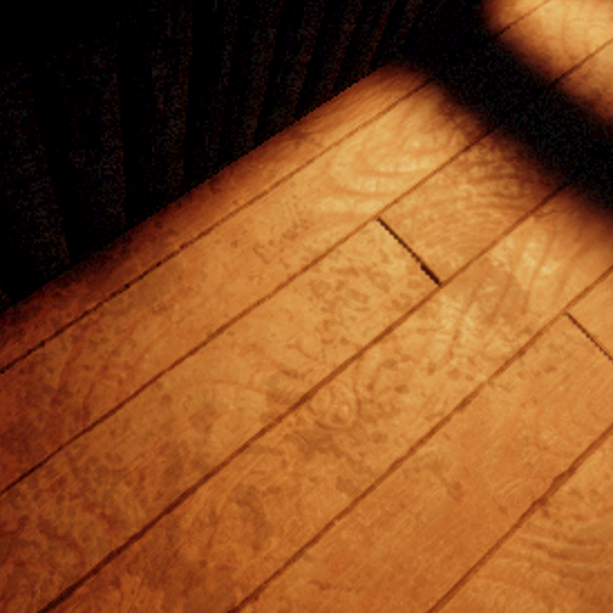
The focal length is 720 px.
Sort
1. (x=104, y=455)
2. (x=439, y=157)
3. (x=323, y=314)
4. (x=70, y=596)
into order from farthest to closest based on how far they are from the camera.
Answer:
1. (x=439, y=157)
2. (x=323, y=314)
3. (x=104, y=455)
4. (x=70, y=596)

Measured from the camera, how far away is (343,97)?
2218mm

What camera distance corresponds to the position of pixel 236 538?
5.68 ft

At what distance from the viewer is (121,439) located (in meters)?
1.74

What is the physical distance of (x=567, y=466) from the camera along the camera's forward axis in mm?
1948

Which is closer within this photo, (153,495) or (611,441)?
(153,495)

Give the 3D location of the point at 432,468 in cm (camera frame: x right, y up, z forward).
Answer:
(27, -35, 188)

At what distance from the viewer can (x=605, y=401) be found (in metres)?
2.03

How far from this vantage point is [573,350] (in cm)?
206

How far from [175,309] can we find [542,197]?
3.64 ft

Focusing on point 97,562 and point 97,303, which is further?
point 97,303

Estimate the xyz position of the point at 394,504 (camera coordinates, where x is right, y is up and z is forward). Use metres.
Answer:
(0.18, -0.43, 1.83)

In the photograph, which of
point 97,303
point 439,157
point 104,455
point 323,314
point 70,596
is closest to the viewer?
point 70,596

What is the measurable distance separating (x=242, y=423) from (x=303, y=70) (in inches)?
36.3

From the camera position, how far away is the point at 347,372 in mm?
1915

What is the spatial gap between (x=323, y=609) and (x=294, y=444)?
0.33 meters

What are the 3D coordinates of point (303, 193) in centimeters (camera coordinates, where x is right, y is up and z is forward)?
(-2, 33, 207)

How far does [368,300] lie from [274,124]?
0.56 m

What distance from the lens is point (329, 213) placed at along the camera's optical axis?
6.77ft

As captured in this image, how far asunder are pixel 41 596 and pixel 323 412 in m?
0.75

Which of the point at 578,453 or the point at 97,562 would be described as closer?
the point at 97,562

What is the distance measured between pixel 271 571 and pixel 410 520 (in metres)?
0.34

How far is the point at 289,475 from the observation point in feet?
5.91
